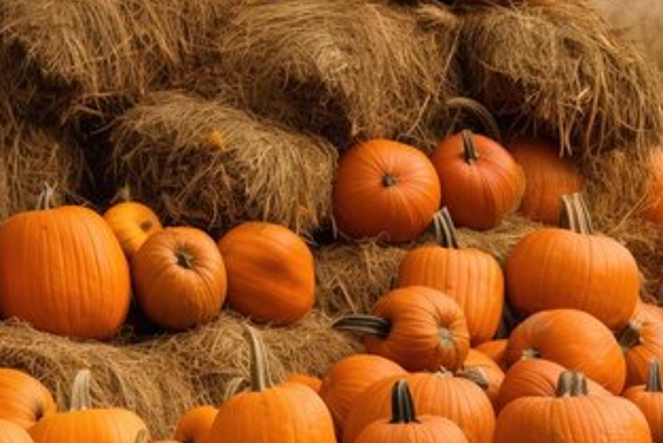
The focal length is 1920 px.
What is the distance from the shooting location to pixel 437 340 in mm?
5953

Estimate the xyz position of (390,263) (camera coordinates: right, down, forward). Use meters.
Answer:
(0.20, 0.15, 6.61)

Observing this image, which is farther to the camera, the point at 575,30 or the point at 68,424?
the point at 575,30

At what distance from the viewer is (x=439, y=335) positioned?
596 centimetres

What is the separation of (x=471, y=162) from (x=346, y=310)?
787mm

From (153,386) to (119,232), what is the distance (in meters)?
0.70

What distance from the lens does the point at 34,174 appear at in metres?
6.54

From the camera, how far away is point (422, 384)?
5.49 m

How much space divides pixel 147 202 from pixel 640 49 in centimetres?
204

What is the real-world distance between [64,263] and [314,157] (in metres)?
1.02

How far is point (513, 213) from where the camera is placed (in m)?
7.14

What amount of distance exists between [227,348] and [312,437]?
1019 millimetres

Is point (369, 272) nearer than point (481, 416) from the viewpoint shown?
No

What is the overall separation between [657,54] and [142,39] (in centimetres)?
832

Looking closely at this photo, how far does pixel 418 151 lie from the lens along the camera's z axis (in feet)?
22.4

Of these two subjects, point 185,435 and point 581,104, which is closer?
point 185,435

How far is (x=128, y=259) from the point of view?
6255 mm

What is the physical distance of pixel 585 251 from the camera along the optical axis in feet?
21.2

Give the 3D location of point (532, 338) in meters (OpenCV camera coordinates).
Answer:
(0.64, 0.37, 6.14)

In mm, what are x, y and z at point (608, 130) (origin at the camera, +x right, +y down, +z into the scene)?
(1029, -339, 7163)

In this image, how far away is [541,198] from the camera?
7.19 meters
